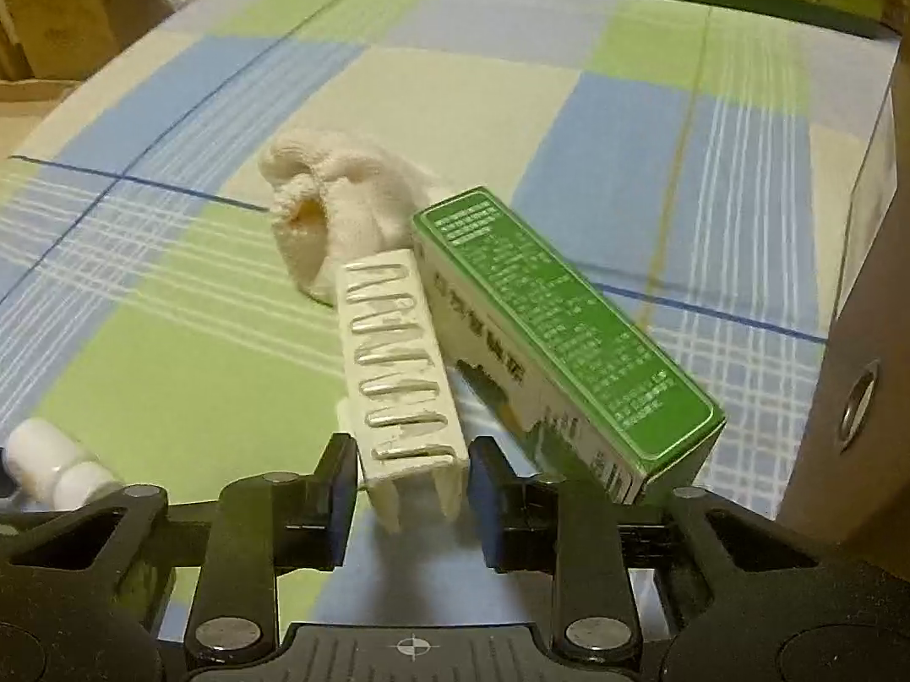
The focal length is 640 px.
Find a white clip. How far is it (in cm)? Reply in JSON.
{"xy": [402, 422], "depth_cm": 15.6}
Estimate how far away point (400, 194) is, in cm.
22.9
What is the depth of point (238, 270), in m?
0.272
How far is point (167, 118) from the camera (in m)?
0.368
